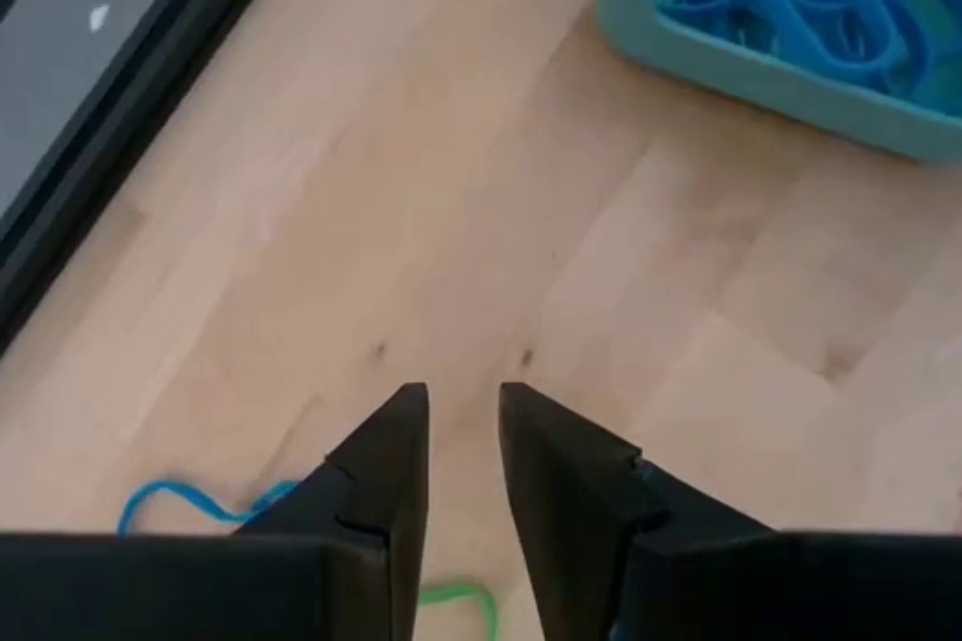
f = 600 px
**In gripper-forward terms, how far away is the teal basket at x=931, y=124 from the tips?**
About 7.4 cm along the axis.

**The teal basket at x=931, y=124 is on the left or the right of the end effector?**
Right, that's it.

